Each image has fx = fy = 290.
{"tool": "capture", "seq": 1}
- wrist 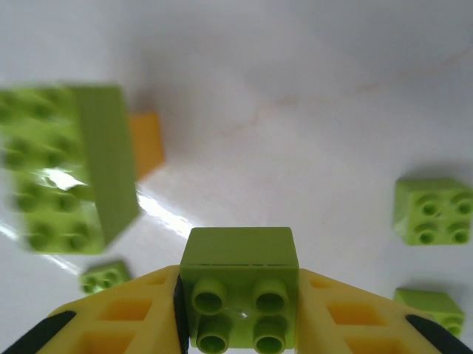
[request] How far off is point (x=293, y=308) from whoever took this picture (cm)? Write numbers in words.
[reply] eight centimetres
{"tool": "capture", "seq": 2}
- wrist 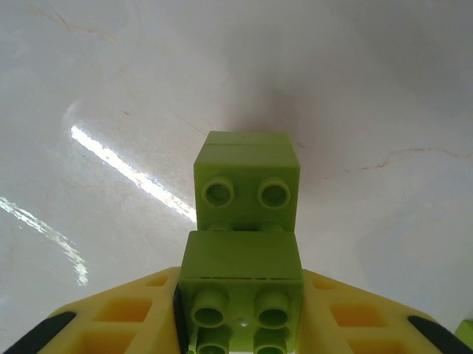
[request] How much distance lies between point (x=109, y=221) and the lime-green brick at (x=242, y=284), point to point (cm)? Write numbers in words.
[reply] fourteen centimetres
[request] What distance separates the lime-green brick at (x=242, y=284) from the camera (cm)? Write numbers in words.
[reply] seven centimetres
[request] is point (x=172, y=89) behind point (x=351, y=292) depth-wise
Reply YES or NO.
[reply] YES
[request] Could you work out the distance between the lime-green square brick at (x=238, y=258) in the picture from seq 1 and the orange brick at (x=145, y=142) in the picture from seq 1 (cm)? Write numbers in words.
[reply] ten centimetres
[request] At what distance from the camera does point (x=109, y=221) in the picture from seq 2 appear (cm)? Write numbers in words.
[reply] nineteen centimetres
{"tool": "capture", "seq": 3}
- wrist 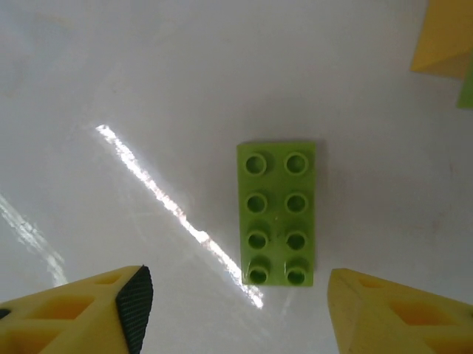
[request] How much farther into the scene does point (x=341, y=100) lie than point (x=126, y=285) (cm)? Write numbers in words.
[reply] four centimetres
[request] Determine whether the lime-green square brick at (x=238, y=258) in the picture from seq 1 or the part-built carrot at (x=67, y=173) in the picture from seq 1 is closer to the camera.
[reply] the lime-green square brick
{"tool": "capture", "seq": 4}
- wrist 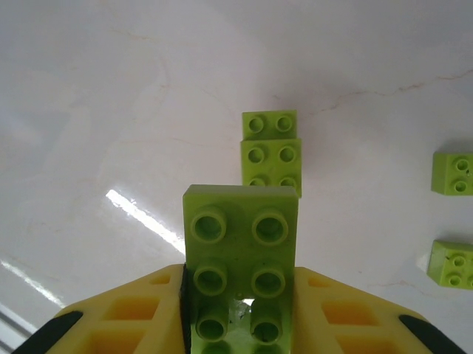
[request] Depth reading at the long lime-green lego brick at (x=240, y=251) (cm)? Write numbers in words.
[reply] eight centimetres
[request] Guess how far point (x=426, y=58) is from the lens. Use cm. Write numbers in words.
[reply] twenty-two centimetres
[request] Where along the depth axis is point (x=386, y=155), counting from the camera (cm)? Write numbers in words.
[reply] twenty-four centimetres
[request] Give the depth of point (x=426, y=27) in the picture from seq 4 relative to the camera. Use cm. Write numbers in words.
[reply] twenty-two centimetres
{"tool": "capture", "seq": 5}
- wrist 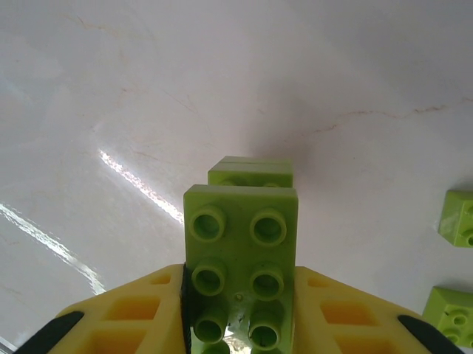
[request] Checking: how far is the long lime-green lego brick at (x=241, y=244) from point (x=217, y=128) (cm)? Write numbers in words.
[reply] thirteen centimetres
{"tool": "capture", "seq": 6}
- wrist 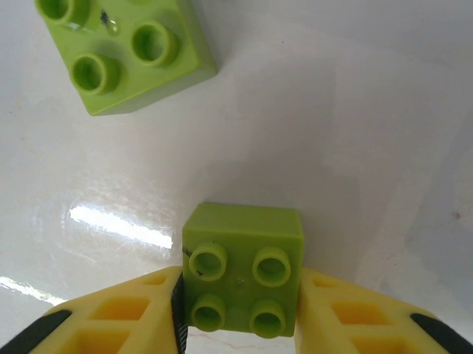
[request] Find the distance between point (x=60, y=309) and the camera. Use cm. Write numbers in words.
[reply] six centimetres
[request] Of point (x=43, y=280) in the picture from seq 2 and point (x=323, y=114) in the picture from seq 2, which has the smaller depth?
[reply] point (x=323, y=114) in the picture from seq 2
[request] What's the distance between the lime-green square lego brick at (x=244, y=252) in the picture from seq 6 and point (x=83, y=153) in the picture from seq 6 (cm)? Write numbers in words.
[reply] six centimetres
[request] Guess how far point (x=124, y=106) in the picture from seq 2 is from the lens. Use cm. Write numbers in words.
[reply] fifteen centimetres
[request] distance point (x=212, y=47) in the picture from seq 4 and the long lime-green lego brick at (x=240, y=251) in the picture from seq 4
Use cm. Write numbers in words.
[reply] twenty centimetres
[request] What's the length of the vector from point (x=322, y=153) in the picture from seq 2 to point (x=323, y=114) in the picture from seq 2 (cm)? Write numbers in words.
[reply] two centimetres
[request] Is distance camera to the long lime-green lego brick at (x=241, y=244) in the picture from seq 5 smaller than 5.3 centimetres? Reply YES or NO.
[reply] NO
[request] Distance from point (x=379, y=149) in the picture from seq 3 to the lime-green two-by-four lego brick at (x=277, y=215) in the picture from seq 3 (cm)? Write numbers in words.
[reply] five centimetres
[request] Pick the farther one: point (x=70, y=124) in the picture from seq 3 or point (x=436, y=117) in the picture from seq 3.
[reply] point (x=70, y=124) in the picture from seq 3
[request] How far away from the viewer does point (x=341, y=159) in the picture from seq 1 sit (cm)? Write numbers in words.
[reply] seventeen centimetres
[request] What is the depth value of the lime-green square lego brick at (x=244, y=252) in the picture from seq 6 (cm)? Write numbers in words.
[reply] eight centimetres
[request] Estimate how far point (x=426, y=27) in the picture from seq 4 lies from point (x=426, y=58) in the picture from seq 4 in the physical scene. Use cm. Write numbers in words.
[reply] two centimetres
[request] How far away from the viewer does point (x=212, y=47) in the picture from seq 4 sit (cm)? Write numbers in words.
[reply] twenty-four centimetres
